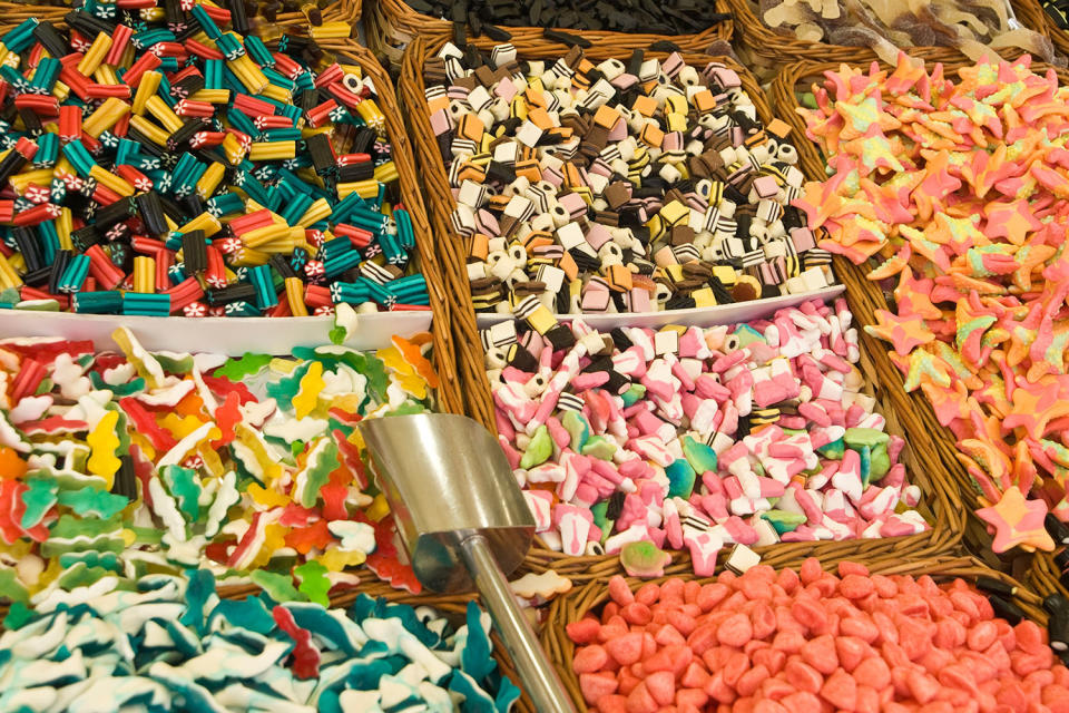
- Compare the depth of pixel <105, 537> and the wicker basket at pixel <682, 562>. Which is farther? Reply in plain English.
- I'd go with the wicker basket at pixel <682, 562>.
- how far away is pixel <803, 226> from the camera in this shot
Reply in plain English.
- 91.8 centimetres.
- Camera-to-green gummy candy at pixel <92, 502> range? Reply in plain English.
- That's 61.6 centimetres.
